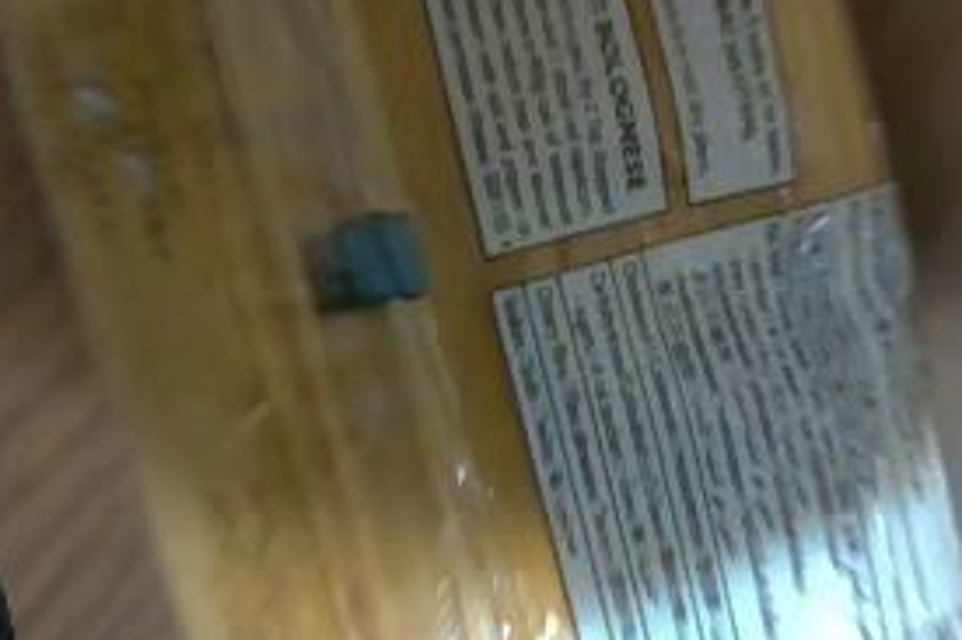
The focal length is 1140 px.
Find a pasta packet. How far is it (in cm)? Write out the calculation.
Position in the image: (557, 145)
Edge pixels: (91, 337), (880, 134)
Size in pixels = sqrt((880 - 91)**2 + (337 - 134)**2) = 815 px
Physical size ~ 8.2 cm
Depth = focal length * physical size / size in pixels = 1140 * 8.2 / 815 = 11.5 cm
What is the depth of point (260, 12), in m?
0.101
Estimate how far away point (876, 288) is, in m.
0.117
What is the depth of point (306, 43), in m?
0.101
